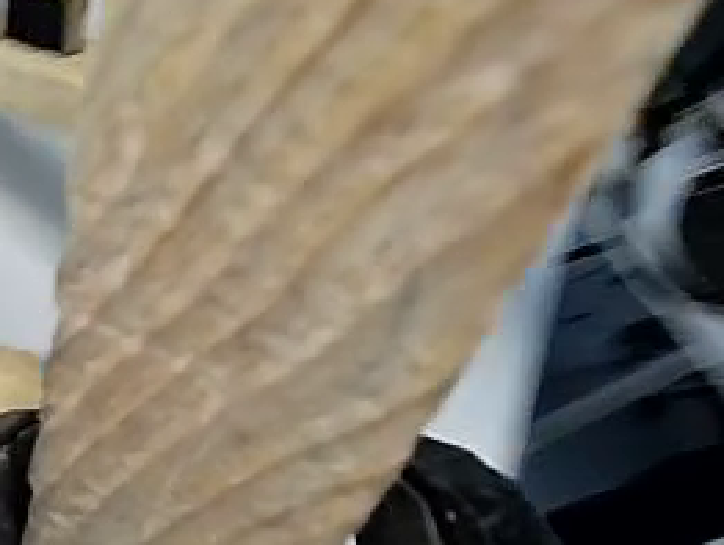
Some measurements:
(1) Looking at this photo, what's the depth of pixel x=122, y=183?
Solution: Estimated at 0.063 meters.
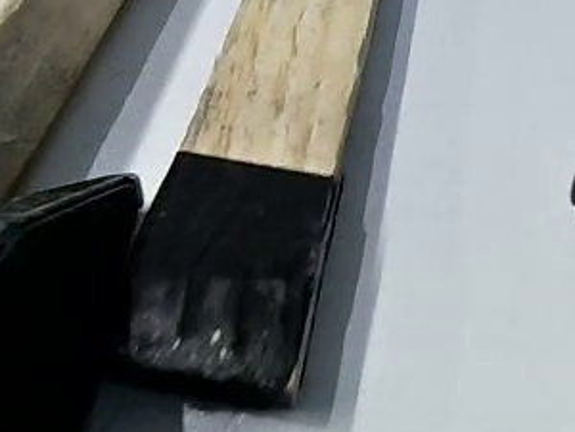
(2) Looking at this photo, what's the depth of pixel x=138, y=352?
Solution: Estimated at 0.083 meters.
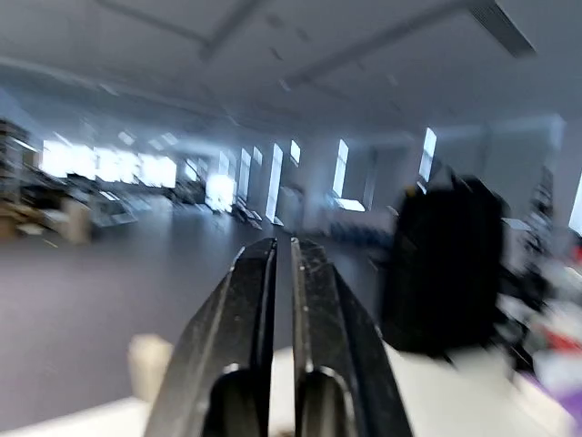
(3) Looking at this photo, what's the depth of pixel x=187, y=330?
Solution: Estimated at 0.059 meters.
